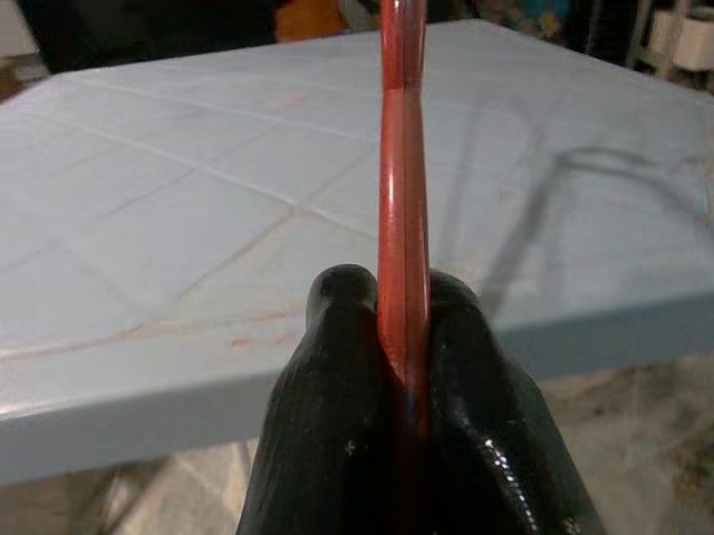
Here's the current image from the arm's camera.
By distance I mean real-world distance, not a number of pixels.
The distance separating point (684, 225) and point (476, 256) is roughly 4.9in.
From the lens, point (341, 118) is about 17.9in away.
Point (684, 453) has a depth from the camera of 34.9in.
